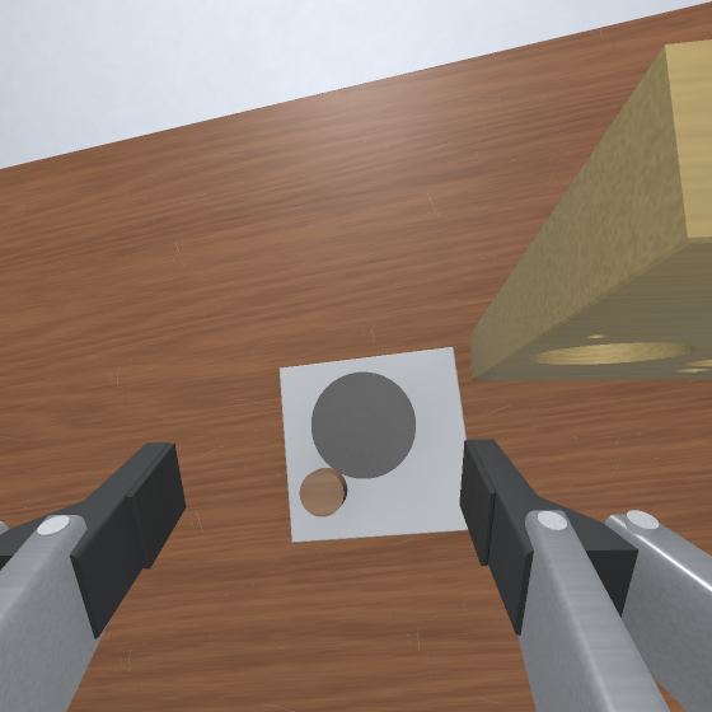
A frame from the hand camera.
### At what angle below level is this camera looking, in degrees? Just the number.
78

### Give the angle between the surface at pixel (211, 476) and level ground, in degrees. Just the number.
0

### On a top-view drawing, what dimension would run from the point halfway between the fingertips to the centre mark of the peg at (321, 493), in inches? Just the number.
1

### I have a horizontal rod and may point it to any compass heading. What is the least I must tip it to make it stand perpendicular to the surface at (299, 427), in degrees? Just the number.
90

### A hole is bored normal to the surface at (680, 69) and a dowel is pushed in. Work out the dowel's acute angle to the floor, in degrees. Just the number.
90

